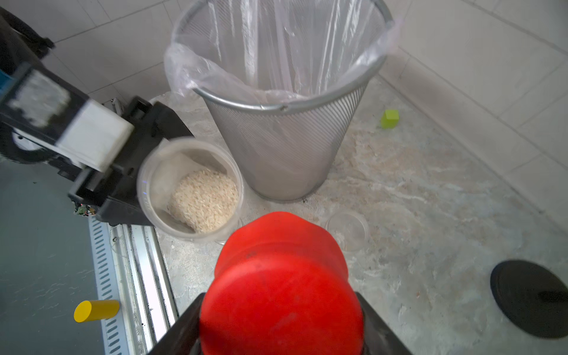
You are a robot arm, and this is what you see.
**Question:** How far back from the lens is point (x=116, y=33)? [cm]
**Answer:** About 54.2 centimeters.

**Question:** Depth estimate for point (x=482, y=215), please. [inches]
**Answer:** It's roughly 16.3 inches from the lens.

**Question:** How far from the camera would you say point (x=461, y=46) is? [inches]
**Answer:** Looks like 16.0 inches.

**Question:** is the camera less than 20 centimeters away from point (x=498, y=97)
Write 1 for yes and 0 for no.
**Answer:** 0

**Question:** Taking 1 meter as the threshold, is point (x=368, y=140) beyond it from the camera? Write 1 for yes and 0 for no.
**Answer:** 0

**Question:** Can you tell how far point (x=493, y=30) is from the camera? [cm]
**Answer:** Roughly 36.2 centimeters.

